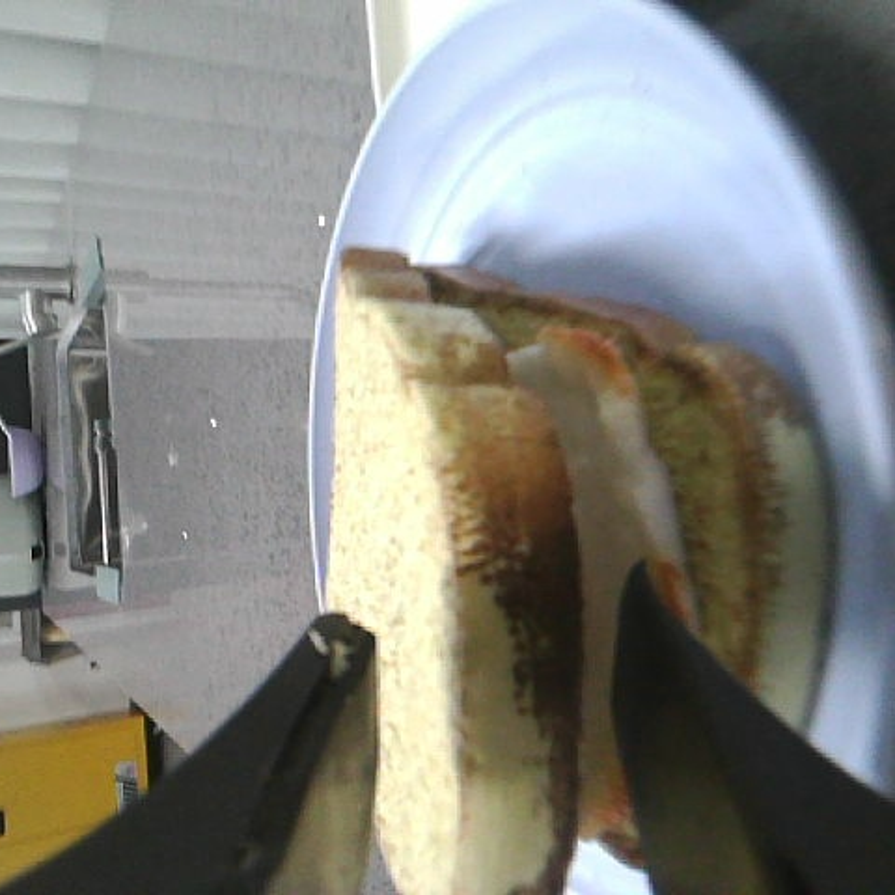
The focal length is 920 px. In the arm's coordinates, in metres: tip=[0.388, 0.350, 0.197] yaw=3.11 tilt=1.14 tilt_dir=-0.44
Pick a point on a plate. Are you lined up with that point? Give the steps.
Plate: pixel (578, 148)
Spot straight below the gripper: (577, 665)
Gap right in the image ≈ -0.071 m
Gap up in the image ≈ 0.095 m
Image right, in the arm's axes = (cos(yaw), sin(yaw)) = (cos(3.11), sin(3.11)) = (-1.000, 0.032)
Image up, in the arm's axes = (-sin(yaw), cos(yaw)) = (-0.032, -1.000)
Move = gap right * image right + gap up * image up = -0.071 * (-1.000, 0.032) + 0.095 * (-0.032, -1.000) = (0.068, -0.097) m
New position = tip + move = (0.388, 0.350) + (0.068, -0.097) = (0.456, 0.253) m
Length of the move = sqrt(0.068^2 + (-0.097)^2) = 0.118 m
Lined up (within 0.02 m)? 0.118 >= 0.02, so no
